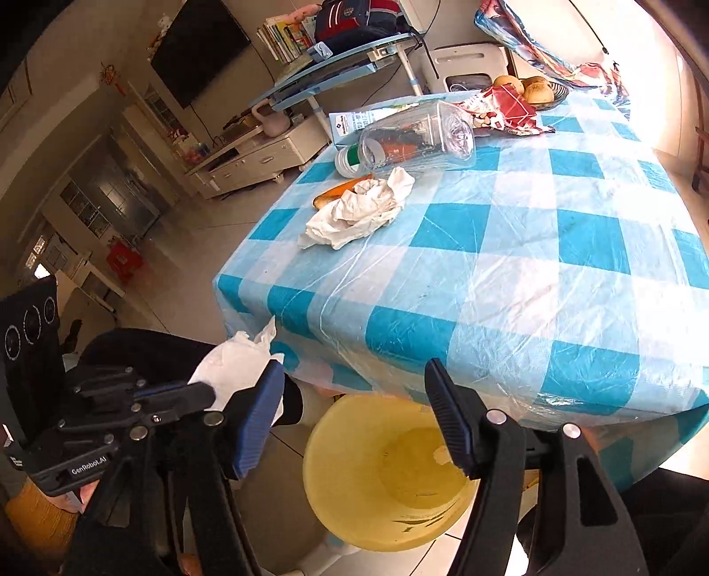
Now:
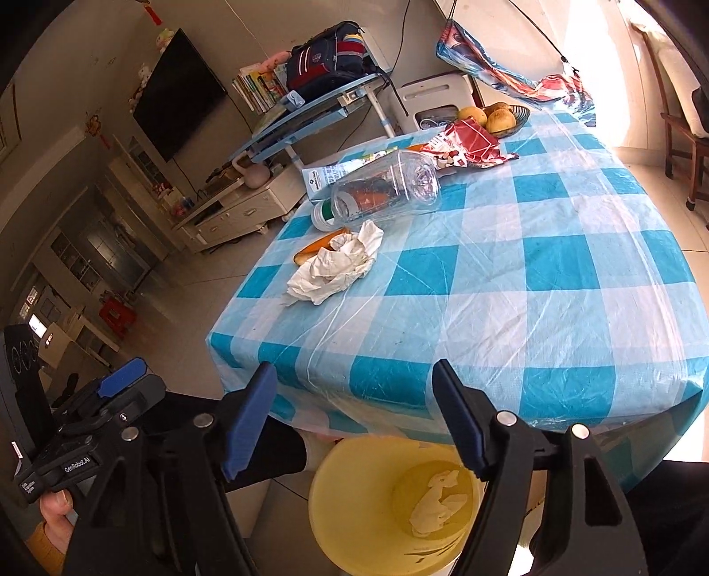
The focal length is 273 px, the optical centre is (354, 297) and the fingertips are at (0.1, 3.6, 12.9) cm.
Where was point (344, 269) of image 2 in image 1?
[369, 214]
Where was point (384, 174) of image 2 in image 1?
[416, 125]
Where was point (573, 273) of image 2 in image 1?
[606, 253]
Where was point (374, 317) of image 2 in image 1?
[397, 267]
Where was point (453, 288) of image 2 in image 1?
[483, 247]
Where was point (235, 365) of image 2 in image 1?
[242, 310]
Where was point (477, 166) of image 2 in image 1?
[513, 132]
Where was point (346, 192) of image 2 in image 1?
[375, 139]
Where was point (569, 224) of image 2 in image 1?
[604, 205]
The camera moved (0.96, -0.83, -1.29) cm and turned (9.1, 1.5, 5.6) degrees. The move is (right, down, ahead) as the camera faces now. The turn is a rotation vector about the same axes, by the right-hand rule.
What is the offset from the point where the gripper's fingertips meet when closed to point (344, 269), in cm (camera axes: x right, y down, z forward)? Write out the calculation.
Match in image 1: (369, 214)
Lens distortion: small
Corrected for the turn = (369, 214) rotated by (-9.1, -1.5, -5.6) degrees = (356, 259)
Parallax in x = 356 - 344 = 12 px
Pixels from centre = 356 - 354 = 2 px
Depth = (focal length · move right - pixels from centre · move ahead) / parallax = (273 · 0.96 - 2 · (-1.29)) / 12 = (262.08 - (-2.58)) / 12 = 264.66 / 12 = 22.1 cm
Right of the camera = (x - centre x) · depth / focal length = (344 - 354) · 22.1 / 273 = -0.8 cm
Down from the camera = (y - centre y) · depth / focal length = (269 - 297) · 22.1 / 273 = -2.3 cm
From the fingertips = (right, down, depth) - fingertips = (-0.8, -2.3, 22.1) - (0.1, 3.6, 12.9) = (-0.9, -5.9, 9.2) cm
Would closing now pinch that exact spot? no
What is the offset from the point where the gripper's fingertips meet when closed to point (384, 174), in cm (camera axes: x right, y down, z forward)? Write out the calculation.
Match in image 1: (416, 125)
Lens distortion: too large to triangulate
Depth ≈ 21.2 cm
Right of the camera ≈ 2.5 cm
Down from the camera ≈ -10.4 cm
From the fingertips = (right, down, depth) - fingertips = (2.5, -10.4, 21.2) - (0.1, 3.6, 12.9) = (2.4, -14.0, 8.3) cm
Would closing now pinch that exact spot? no
